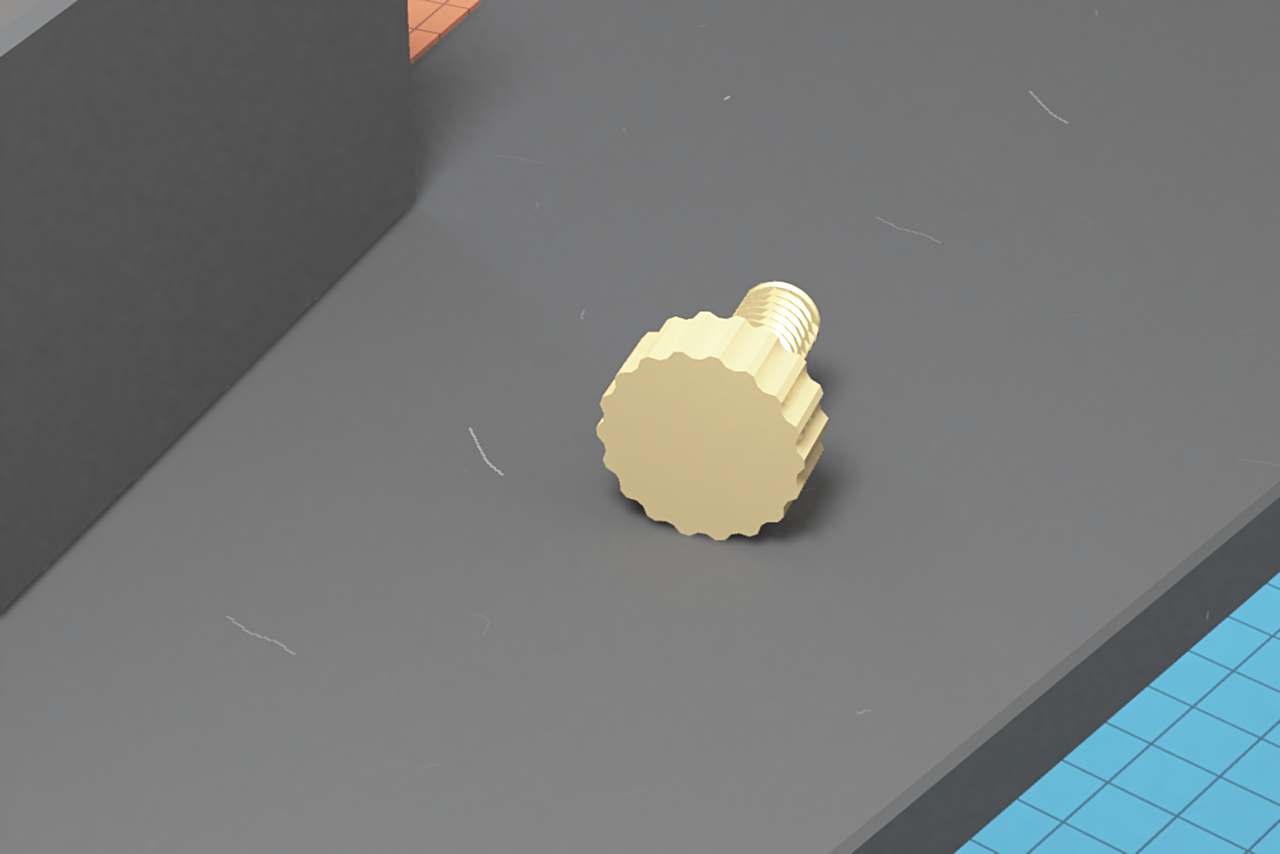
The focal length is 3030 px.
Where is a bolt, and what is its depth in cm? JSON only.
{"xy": [719, 415], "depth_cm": 65.6}
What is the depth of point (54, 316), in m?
0.643
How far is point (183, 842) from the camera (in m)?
0.588
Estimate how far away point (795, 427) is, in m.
0.651
